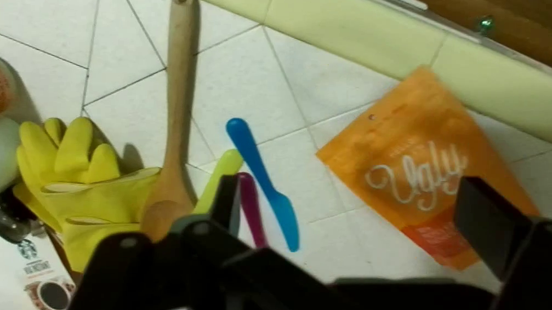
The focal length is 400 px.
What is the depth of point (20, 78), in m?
0.427
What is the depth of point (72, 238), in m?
0.467
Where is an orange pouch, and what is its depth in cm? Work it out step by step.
Position in the image: (410, 158)
Edge pixels: (384, 218), (485, 134)
Size in the image = √((485 - 384)² + (218 - 134)²) = 131 px
Physical size ≈ 12.5 cm
Depth = focal length × physical size / size in the image = 400 × 12.5 / 131 = 38.2 cm
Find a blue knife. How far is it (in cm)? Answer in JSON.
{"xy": [259, 169], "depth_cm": 43.5}
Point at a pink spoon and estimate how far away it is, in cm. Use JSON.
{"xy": [252, 213], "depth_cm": 45.6}
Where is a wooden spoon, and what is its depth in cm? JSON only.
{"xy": [180, 87], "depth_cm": 39.3}
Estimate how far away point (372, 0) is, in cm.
34.8
